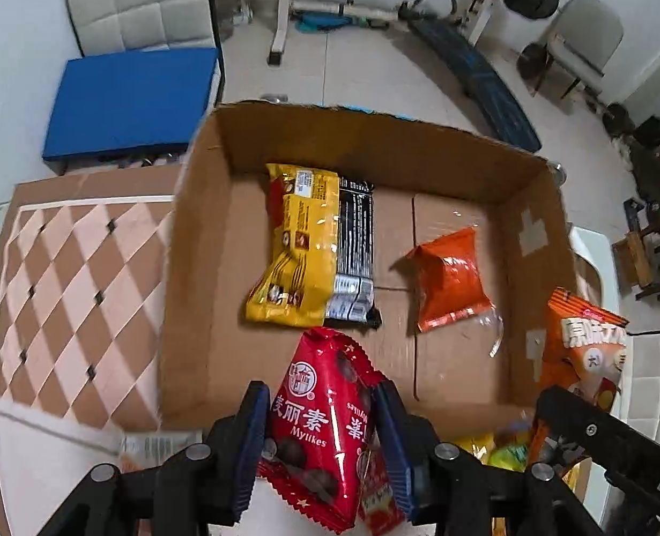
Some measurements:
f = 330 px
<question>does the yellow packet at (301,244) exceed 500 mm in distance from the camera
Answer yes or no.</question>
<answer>no</answer>
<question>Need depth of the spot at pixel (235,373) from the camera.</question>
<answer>286 mm</answer>
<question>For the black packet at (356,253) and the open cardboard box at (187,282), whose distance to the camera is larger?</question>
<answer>the black packet</answer>
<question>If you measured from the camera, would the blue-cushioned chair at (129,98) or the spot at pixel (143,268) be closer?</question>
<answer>the spot at pixel (143,268)</answer>
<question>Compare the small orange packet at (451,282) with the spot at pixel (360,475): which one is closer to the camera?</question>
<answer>the spot at pixel (360,475)</answer>
